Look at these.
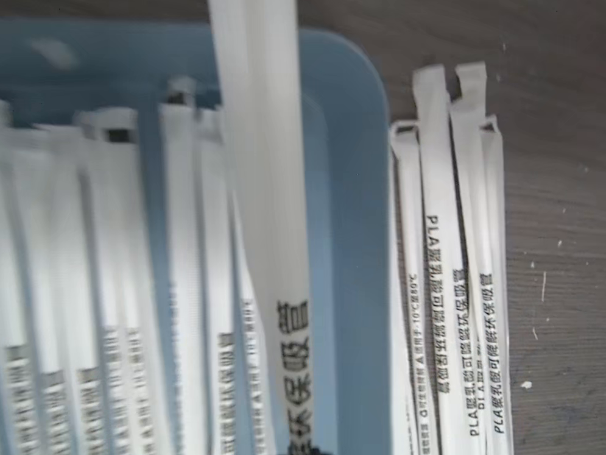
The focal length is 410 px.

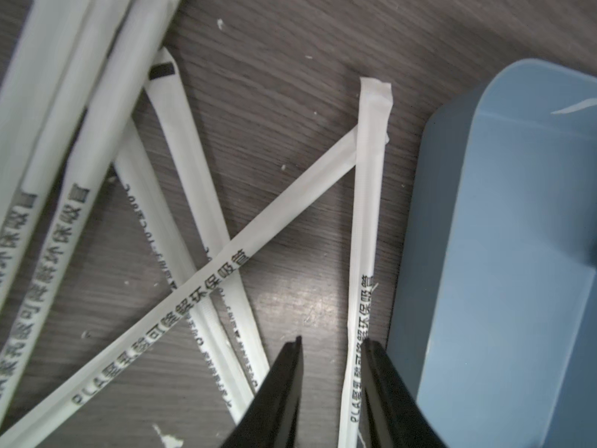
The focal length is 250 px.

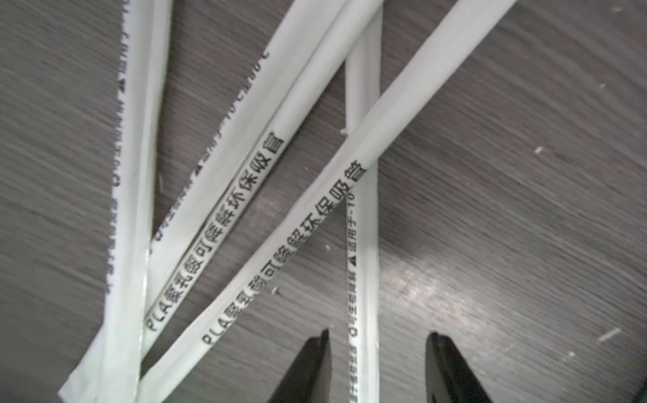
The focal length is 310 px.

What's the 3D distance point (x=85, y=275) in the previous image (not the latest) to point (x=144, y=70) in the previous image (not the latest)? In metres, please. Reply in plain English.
They're about 0.082 m apart.
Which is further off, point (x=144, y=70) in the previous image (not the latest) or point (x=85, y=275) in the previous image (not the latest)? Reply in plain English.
The more distant is point (x=85, y=275) in the previous image (not the latest).
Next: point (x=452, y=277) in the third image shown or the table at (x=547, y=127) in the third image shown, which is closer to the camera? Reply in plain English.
The table at (x=547, y=127) in the third image shown is closer to the camera.
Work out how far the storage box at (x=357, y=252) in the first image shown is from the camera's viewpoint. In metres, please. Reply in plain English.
I'd estimate 0.170 m.
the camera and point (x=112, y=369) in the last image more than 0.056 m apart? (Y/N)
Y
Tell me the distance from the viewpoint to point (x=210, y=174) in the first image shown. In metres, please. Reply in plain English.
Maybe 0.163 m.
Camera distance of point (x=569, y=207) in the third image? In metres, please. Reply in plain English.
Approximately 0.103 m.
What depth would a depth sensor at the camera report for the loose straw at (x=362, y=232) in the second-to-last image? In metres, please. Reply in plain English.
Looks like 0.125 m.
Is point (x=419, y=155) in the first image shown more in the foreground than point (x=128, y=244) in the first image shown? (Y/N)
N
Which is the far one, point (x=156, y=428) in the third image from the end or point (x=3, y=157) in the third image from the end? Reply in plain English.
It would be point (x=156, y=428) in the third image from the end.
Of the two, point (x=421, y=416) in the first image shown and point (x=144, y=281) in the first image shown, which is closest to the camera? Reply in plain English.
Point (x=144, y=281) in the first image shown is nearer.
